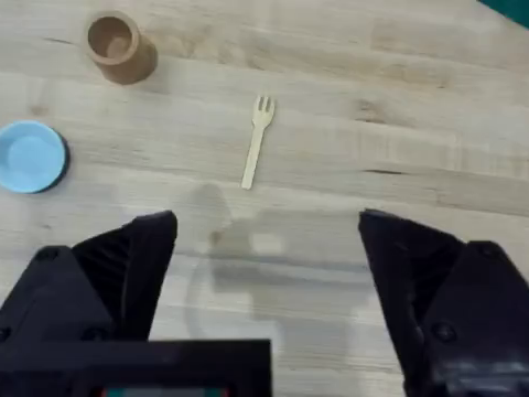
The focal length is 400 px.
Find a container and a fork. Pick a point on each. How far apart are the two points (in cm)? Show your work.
Container: pixel (118, 46), depth ≈ 44.4 cm
Fork: pixel (257, 142), depth ≈ 46.7 cm
Difference in the image plane ≈ 18.4 cm
Depth difference = 46.7 - 44.4 = 2.3 cm
Straight-line distance = sqrt(difference in the image plane^2 + depth difference^2) = sqrt(18.4^2 + 2.3^2) = 18.5 cm
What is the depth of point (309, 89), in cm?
48.2
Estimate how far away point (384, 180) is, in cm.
48.1
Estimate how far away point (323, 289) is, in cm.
46.3
